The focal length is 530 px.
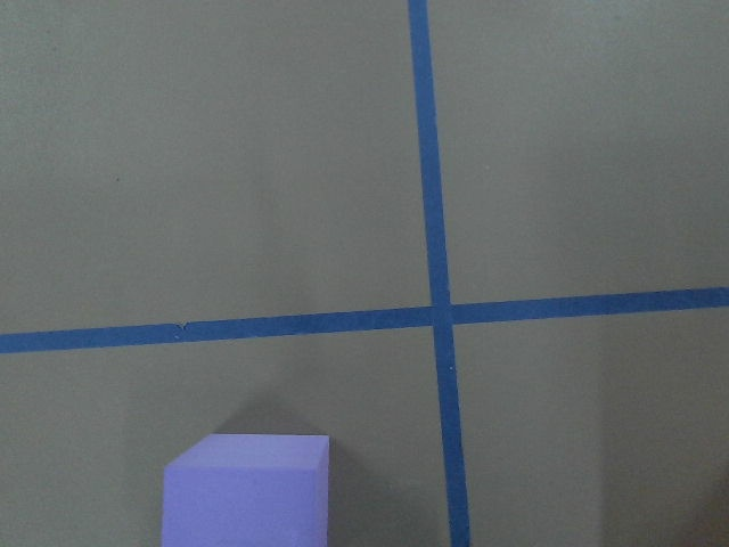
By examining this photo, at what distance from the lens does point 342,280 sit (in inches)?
10.74

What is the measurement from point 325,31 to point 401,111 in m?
0.060

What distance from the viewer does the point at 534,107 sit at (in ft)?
0.909

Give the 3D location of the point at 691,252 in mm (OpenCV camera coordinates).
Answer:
(167, -12, 269)

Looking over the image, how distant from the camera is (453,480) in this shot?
26.3 centimetres

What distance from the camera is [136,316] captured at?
27.4cm

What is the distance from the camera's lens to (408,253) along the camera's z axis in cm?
27.3

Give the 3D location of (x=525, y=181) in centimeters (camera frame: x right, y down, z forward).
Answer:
(8.4, -4.9, 27.4)

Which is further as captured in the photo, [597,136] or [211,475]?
[597,136]

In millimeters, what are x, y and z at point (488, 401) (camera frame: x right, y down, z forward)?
(62, 63, 266)

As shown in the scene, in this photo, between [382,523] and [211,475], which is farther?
[382,523]

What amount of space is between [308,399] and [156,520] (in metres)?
0.097

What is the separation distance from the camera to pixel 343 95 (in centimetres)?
28.0

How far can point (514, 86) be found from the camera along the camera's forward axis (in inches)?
10.95

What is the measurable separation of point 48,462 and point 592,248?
30.0 cm

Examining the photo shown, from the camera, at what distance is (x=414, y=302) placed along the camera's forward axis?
27.1 cm

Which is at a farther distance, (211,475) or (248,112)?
(248,112)

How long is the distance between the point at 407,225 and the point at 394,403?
92 millimetres

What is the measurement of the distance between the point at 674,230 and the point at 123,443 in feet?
0.992

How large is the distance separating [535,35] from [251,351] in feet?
0.733

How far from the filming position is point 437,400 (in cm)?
26.7
